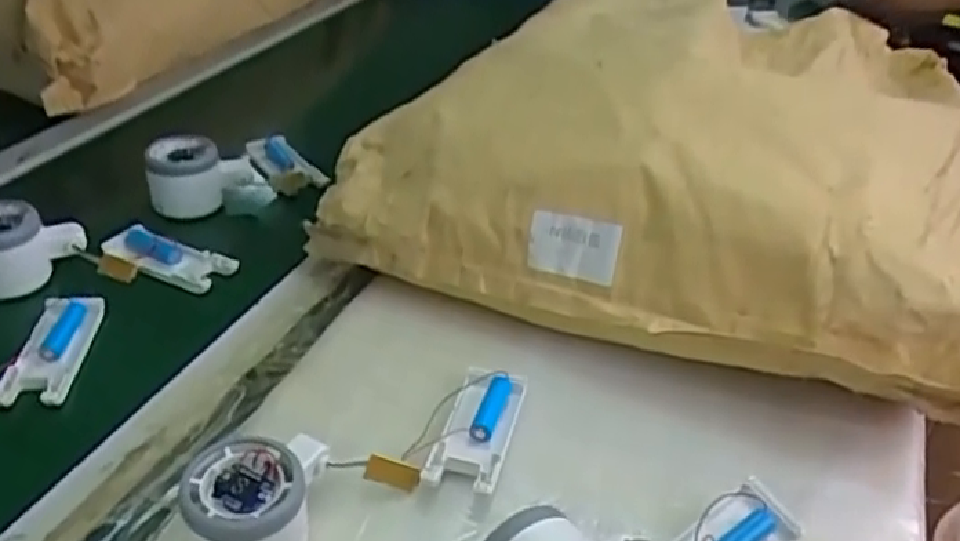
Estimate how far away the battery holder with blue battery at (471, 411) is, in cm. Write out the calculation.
Endpoints: (511, 374), (474, 491)
True span ≈ 7.2 cm
Apparent span = √((511 - 474)² + (491 - 374)²) = 123 px
Focal length ≈ 870 px
Depth = focal length · true span / apparent span = 870 · 7.2 / 123 = 50.9 cm
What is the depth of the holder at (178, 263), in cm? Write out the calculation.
Endpoints: (117, 234), (230, 275)
True span ≈ 9.2 cm
Apparent span = √((230 - 117)² + (275 - 234)²) = 120 px
Depth = focal length · true span / apparent span = 870 · 9.2 / 120 = 66.7 cm
